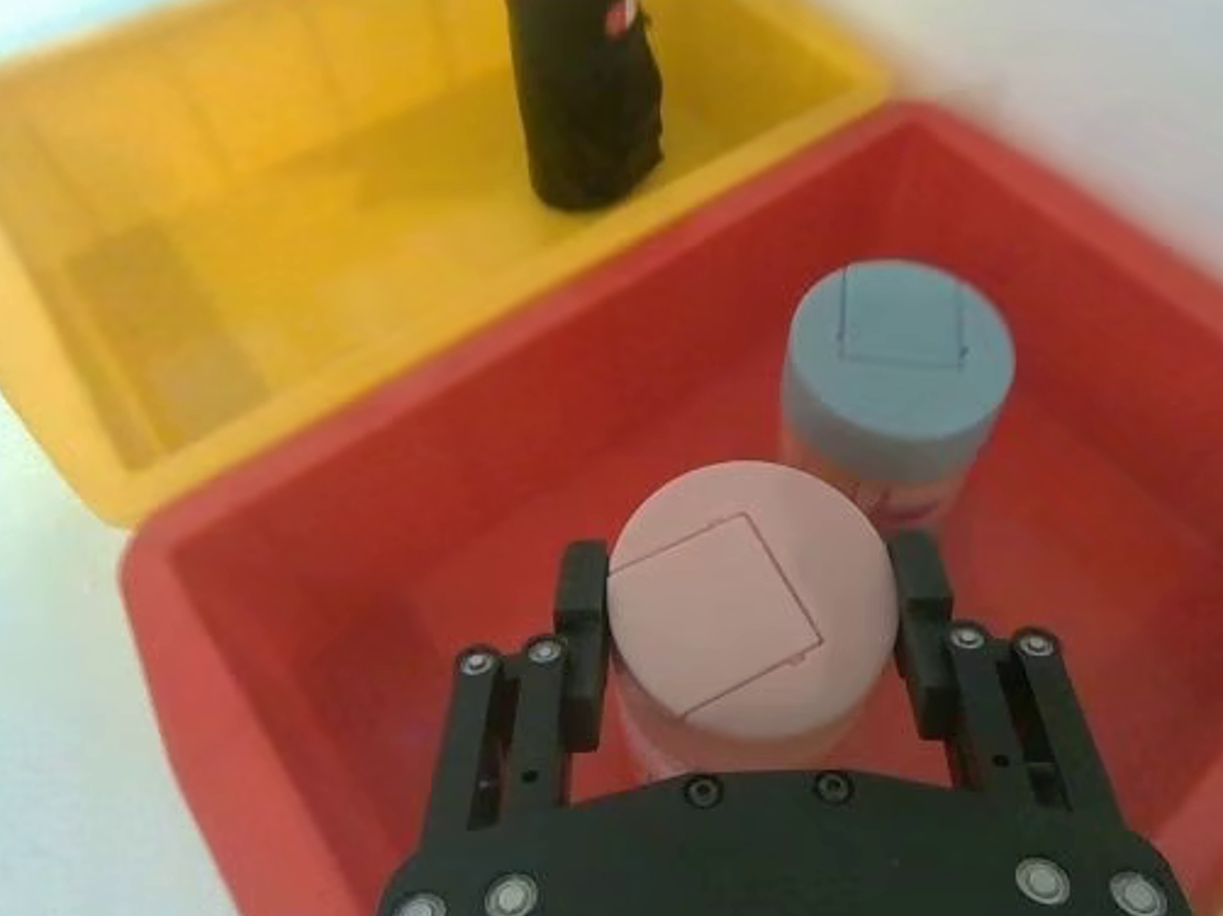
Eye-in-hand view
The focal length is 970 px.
What's the z-distance of the blue-lidded jar at (902,349) from the camera in inches? Digits only.
8.3

i wonder if the blue-lidded jar at (902,349) is wider than 1 inch
True or false?
True

How wide do my fingers need to spread to hold the pink-lidded jar at (732,695) in inches? Digits only.
1.9

